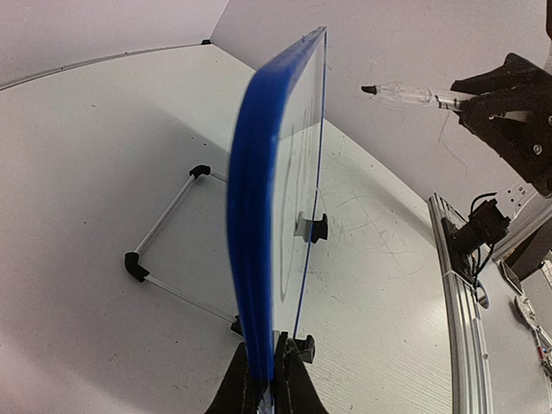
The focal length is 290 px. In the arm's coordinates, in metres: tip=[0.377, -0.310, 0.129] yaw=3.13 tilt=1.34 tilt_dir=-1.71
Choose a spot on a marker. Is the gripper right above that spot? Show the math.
Marker: pixel (443, 99)
Spot straight below the gripper: (181, 400)
Gap right in the picture ≈ 0.050 m
Gap up in the picture ≈ 0.090 m
Picture right, in the arm's axes = (cos(yaw), sin(yaw)) = (cos(3.13), sin(3.13)) = (-1.000, 0.012)
Picture up, in the arm's axes = (-sin(yaw), cos(yaw)) = (-0.012, -1.000)
Move = gap right * picture right + gap up * picture up = 0.050 * (-1.000, 0.012) + 0.090 * (-0.012, -1.000) = (-0.051, -0.089) m
Goal = tip + move = (0.377, -0.310) + (-0.051, -0.089) = (0.326, -0.399) m
Distance to move = sqrt((-0.051)^2 + (-0.089)^2) = 0.103 m
Lined up (within 0.02 m)? 0.103 >= 0.02, so no
